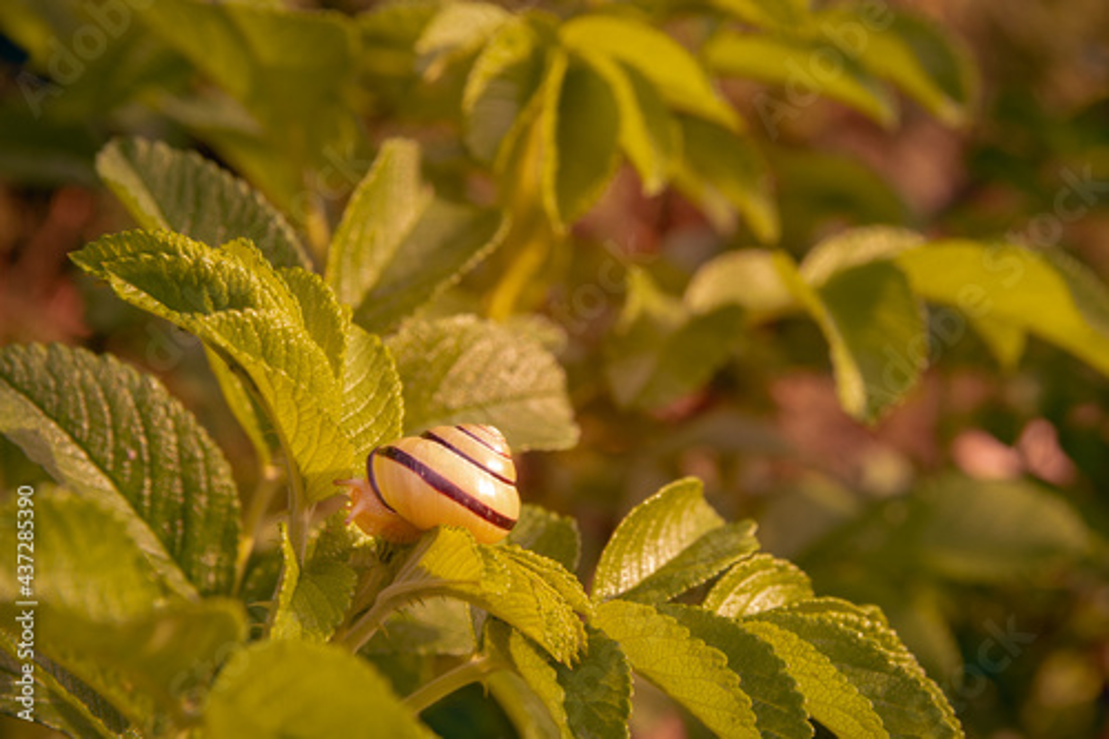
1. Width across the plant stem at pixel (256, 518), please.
0.1 in
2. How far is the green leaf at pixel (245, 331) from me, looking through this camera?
7.0 in
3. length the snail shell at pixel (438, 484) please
0.8 in
